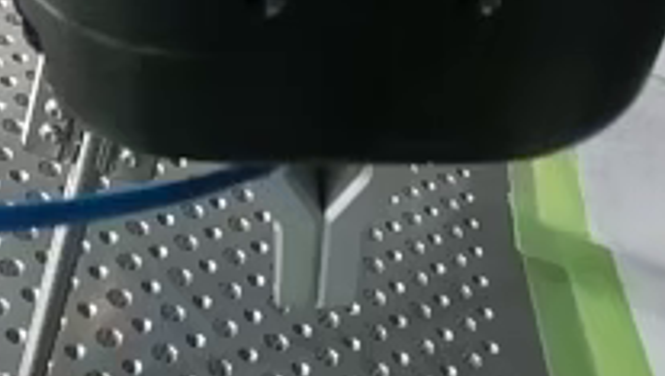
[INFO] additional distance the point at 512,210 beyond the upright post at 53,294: 22.7 centimetres
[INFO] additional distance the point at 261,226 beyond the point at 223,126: 31.4 centimetres
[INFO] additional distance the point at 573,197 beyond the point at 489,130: 42.3 centimetres
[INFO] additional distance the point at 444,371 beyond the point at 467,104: 29.3 centimetres
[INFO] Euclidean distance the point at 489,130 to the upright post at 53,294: 19.1 centimetres
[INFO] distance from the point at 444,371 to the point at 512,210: 12.6 centimetres
